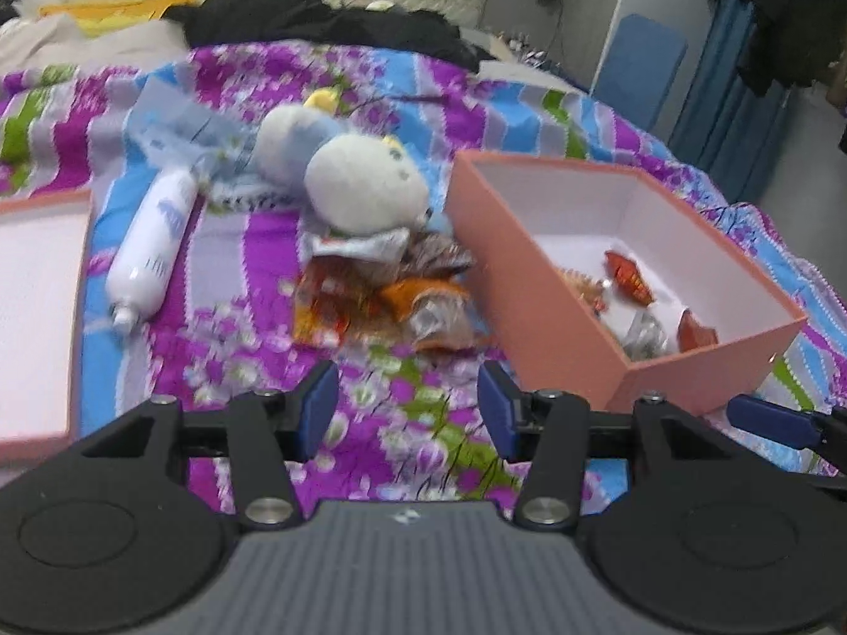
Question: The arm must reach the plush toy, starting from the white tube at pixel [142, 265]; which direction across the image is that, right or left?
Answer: Right

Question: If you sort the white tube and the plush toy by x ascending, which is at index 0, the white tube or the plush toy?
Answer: The white tube

